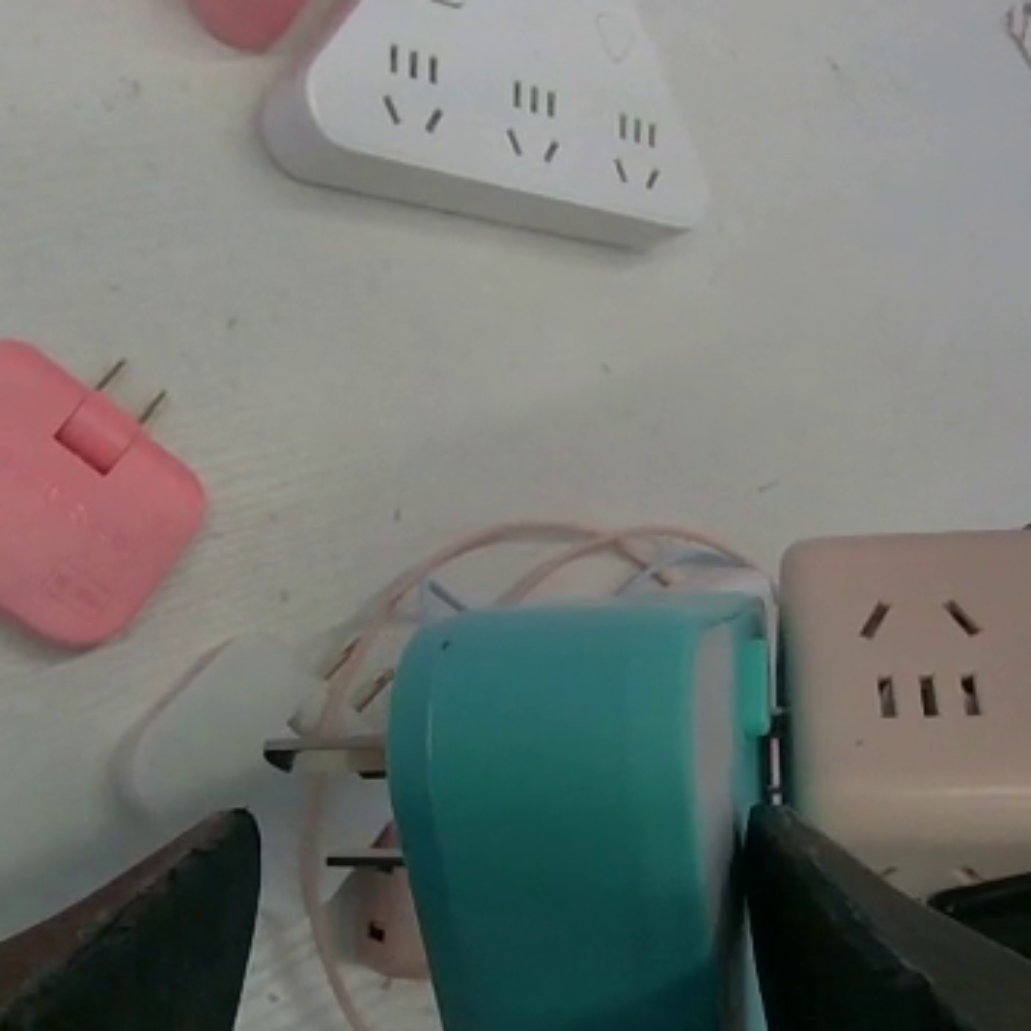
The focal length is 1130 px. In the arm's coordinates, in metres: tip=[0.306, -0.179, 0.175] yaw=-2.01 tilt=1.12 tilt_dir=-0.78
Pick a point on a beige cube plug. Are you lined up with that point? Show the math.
Beige cube plug: at (983, 731)
Going straight down, the gripper lands at: (503, 818)
Error right in the picture ≈ 0.068 m
Error up in the picture ≈ 0.013 m
Picture right, in the arm's axes = (cos(yaw), sin(yaw)) = (cos(-2.01), sin(-2.01)) = (-0.425, -0.905)
Picture up, in the arm's axes = (-sin(yaw), cos(yaw)) = (0.905, -0.425)
Move = error right × picture right + error up × picture up = 0.068 × (-0.425, -0.905) + 0.013 × (0.905, -0.425) = (-0.017, -0.067) m
Goal = tip + move = (0.306, -0.179) + (-0.017, -0.067) = (0.289, -0.246) m
Distance to move = √((-0.017)² + (-0.067)²) = 0.069 m
Lined up (within 0.02 m)? 0.069 ≥ 0.02, so no
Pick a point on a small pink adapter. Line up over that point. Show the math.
Small pink adapter: at (21, 479)
Going straight down, the gripper lands at: (503, 818)
Error right in the picture ≈ -0.040 m
Error up in the picture ≈ 0.077 m
Picture right, in the arm's axes = (cos(yaw), sin(yaw)) = (cos(-2.01), sin(-2.01)) = (-0.425, -0.905)
Picture up, in the arm's axes = (-sin(yaw), cos(yaw)) = (0.905, -0.425)
Move = error right × picture right + error up × picture up = -0.040 × (-0.425, -0.905) + 0.077 × (0.905, -0.425) = (0.087, 0.003) m
Goal = tip + move = (0.306, -0.179) + (0.087, 0.003) = (0.393, -0.176) m
Distance to move = √(0.087² + 0.003²) = 0.087 m
Lined up already (within 0.02 m)? 0.087 ≥ 0.02, so no
